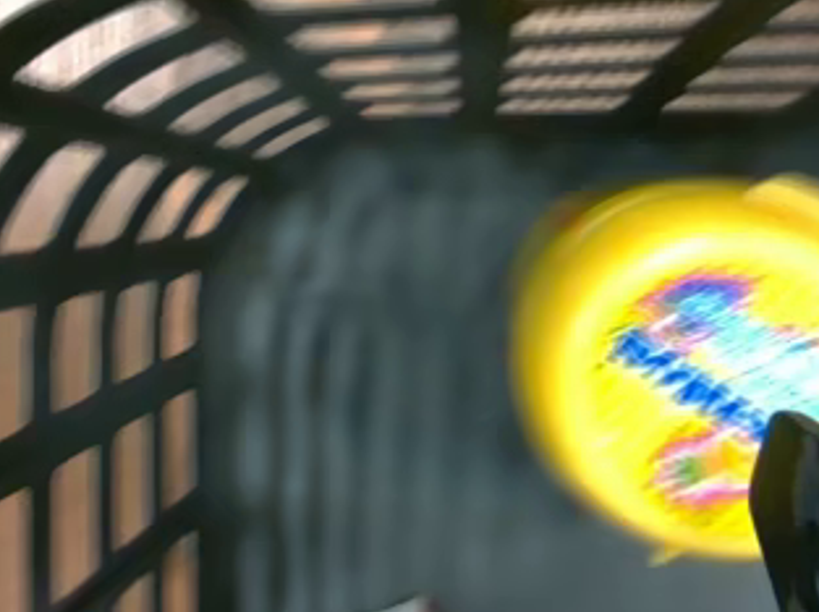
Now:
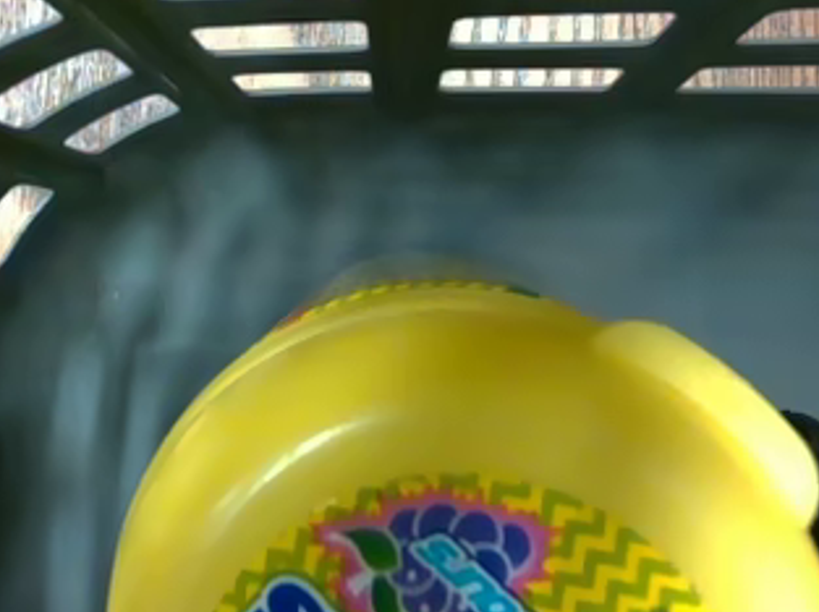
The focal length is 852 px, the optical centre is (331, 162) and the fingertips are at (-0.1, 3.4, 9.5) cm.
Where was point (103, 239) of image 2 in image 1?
[266, 218]
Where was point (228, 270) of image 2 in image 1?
[358, 236]
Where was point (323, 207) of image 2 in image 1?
[423, 191]
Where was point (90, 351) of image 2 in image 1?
[263, 293]
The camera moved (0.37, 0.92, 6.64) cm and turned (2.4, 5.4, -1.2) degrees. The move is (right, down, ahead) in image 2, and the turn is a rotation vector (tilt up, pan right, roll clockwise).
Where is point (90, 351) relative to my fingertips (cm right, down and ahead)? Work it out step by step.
Match in image 1: (263, 293)
Lens distortion: small
With the camera's turn undone = (263, 293) rotated by (-2.4, -5.4, 1.2) degrees = (177, 329)
Disparity in x = 177 - 90 = 87 px
Pixels from centre = 177 - 331 = -154 px
Depth = (focal length × move right - pixels from centre × move ahead) / disparity = (852 × 0.37 - (-154) × 6.64) / 87 = (315.24 - (-1022.56)) / 87 = 1337.8 / 87 = 15.4 cm
Right of the camera = (x - centre x) × depth / focal length = (90 - 331) × 15.4 / 852 = -4.4 cm
Down from the camera = (y - centre y) × depth / focal length = (351 - 162) × 15.4 / 852 = 3.4 cm
Offset = (right, down, depth) - fingertips = (-4.4, 3.4, 15.4) - (-0.1, 3.4, 9.5) = (-4.3, 0.0, 5.9) cm
Between the fingers? no
